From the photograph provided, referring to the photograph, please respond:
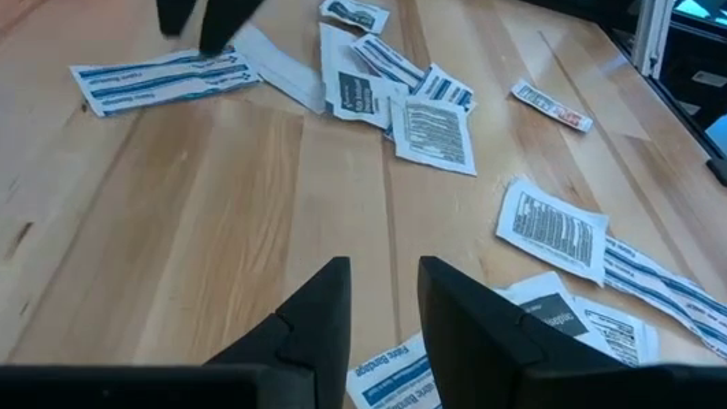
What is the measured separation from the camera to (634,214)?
10.52 inches

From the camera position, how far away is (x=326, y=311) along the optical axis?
75 mm

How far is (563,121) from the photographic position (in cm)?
31.7

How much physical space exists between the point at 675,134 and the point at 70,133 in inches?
16.46

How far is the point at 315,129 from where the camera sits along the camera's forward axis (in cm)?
23.5

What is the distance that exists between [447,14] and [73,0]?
29.0 centimetres

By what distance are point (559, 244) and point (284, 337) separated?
0.194 meters

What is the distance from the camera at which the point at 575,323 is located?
189mm

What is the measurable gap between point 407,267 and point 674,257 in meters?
0.164

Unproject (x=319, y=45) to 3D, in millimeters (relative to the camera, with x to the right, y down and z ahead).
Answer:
(-30, -107, 296)

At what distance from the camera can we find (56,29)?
0.756 ft

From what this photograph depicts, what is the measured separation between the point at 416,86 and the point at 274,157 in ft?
0.395

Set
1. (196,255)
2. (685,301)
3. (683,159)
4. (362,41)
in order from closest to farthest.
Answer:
(196,255) → (685,301) → (362,41) → (683,159)

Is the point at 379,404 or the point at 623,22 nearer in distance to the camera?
the point at 379,404

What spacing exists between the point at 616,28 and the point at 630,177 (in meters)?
0.294

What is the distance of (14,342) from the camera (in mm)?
127

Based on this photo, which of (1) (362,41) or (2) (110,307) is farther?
(1) (362,41)

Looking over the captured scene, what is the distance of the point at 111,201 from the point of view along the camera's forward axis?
16.9 centimetres

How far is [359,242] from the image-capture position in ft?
0.628

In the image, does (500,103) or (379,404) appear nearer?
(379,404)

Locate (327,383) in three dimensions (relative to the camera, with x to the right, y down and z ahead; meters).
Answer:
(-0.006, 0.027, 0.068)

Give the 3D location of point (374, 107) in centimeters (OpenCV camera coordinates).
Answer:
(0.6, -5.6, 25.8)

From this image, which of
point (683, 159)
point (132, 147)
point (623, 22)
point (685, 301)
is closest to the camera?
point (132, 147)
